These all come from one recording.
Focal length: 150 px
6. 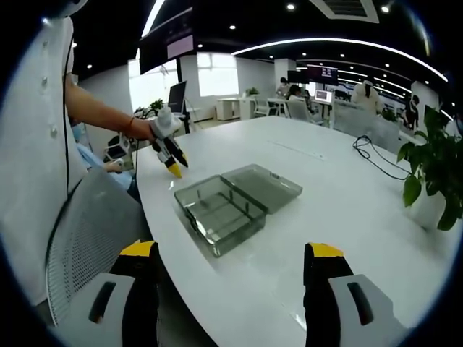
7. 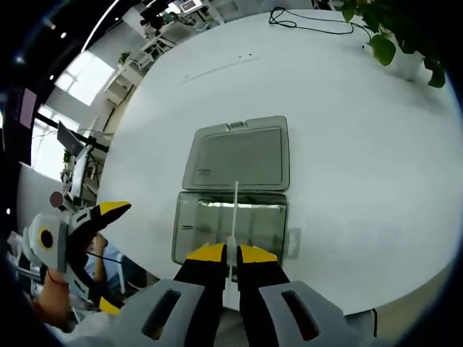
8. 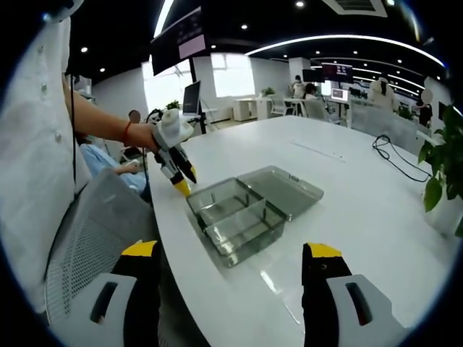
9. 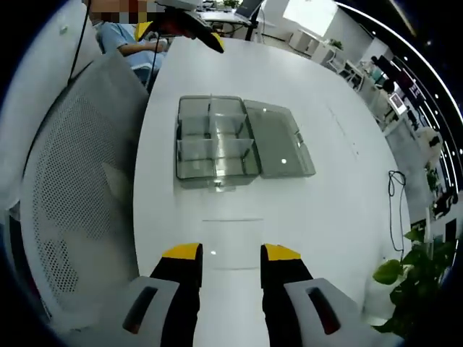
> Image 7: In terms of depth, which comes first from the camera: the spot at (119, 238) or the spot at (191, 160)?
the spot at (191, 160)
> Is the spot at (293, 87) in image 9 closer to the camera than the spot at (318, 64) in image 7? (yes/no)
no
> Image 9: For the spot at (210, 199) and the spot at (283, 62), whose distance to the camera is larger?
the spot at (283, 62)
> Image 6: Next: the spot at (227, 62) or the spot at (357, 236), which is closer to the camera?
the spot at (357, 236)
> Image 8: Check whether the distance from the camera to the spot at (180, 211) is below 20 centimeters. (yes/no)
no
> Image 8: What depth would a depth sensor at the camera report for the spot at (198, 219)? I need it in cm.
24.3 centimeters
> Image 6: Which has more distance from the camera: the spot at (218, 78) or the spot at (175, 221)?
the spot at (218, 78)
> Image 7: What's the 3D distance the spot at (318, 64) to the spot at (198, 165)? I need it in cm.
35.9 centimeters
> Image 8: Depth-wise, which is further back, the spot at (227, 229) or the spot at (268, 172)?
the spot at (268, 172)
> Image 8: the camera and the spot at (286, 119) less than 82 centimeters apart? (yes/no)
no
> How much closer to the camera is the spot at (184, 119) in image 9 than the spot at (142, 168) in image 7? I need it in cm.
15.5 centimeters
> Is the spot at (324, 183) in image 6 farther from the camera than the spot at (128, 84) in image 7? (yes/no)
no
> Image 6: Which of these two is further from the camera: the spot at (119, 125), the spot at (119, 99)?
the spot at (119, 99)
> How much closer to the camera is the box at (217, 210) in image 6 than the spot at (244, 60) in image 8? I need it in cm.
423.7 centimeters
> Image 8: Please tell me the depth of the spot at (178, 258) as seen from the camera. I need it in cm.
22.1 centimeters
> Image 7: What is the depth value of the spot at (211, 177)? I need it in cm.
23.5 centimeters
